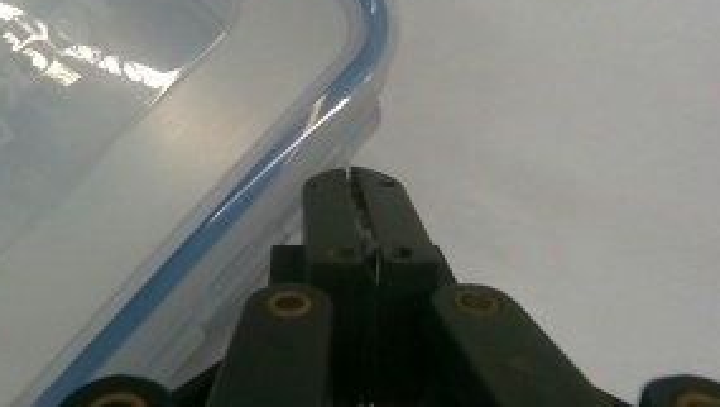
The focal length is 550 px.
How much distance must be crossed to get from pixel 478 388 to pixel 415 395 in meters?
0.02

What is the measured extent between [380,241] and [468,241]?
92 millimetres

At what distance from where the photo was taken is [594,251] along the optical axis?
0.580ft

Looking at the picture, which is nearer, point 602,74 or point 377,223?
point 377,223

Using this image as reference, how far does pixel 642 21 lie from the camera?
193mm

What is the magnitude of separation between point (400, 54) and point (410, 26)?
0.01m

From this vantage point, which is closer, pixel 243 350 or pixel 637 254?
pixel 243 350

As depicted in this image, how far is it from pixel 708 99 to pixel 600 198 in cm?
5.2

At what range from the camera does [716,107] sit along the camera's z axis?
191 mm

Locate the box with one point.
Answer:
(21,135)

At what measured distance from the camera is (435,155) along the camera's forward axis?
17.6 centimetres

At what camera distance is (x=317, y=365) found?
0.06m

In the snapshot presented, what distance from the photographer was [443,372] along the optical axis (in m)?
0.07

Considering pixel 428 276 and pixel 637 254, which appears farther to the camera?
pixel 637 254

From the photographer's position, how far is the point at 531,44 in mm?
186

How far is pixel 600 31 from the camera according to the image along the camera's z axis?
190 millimetres

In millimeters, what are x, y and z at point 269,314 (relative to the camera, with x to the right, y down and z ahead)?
(-12, 14, 69)

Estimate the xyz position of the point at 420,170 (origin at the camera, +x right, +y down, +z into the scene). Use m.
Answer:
(0.018, -0.010, 0.174)
